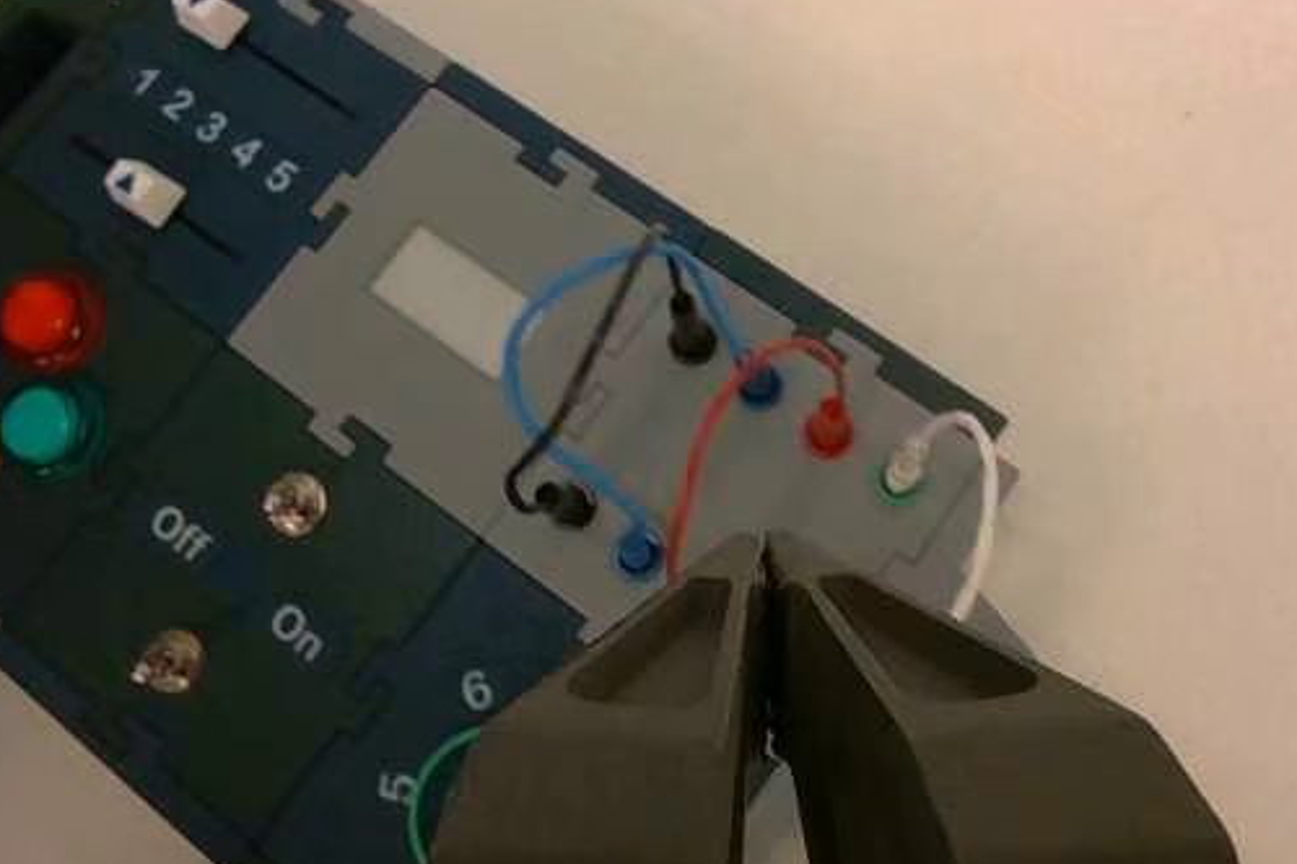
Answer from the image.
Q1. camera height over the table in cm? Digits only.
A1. 38.1

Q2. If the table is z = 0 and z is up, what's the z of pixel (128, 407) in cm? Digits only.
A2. 8.6

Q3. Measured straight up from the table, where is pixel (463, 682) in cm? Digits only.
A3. 8.6

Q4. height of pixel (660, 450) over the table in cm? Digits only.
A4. 8.6

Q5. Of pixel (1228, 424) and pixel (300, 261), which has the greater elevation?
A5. pixel (300, 261)

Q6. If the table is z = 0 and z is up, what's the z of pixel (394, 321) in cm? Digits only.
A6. 8.5

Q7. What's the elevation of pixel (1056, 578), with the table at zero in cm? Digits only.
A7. 0.0

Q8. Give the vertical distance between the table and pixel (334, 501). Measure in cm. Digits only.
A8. 8.5

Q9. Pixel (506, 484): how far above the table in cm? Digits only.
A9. 8.6

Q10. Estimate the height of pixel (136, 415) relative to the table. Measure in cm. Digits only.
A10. 8.6

